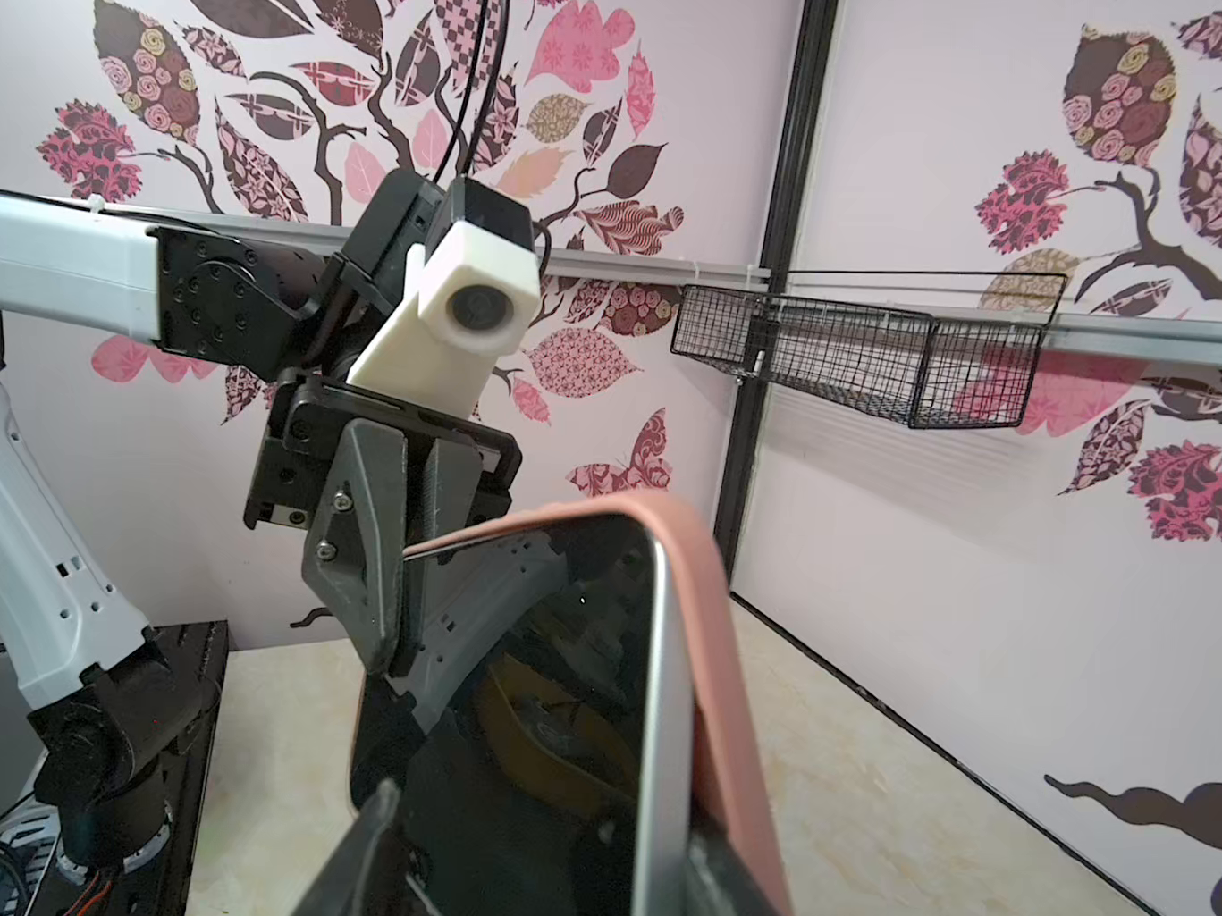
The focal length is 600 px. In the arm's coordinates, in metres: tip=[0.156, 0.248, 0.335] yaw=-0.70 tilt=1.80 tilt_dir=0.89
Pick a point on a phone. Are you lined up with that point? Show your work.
Phone: pixel (557, 705)
Spot straight below the gripper: (533, 822)
Error right in the image: about 0.002 m
Error up in the image: about 0.006 m
Image right, in the arm's axes = (cos(yaw), sin(yaw)) = (cos(-0.70), sin(-0.70)) = (0.765, -0.644)
Image up, in the arm's axes = (-sin(yaw), cos(yaw)) = (0.644, 0.765)
Move = error right * image right + error up * image up = 0.002 * (0.765, -0.644) + 0.006 * (0.644, 0.765) = (0.005, 0.003) m
New position = tip + move = (0.156, 0.248) + (0.005, 0.003) = (0.161, 0.251) m
Length of the move = sqrt(0.005^2 + 0.003^2) = 0.006 m
Lined up (within 0.02 m)? 0.006 < 0.02, so yes
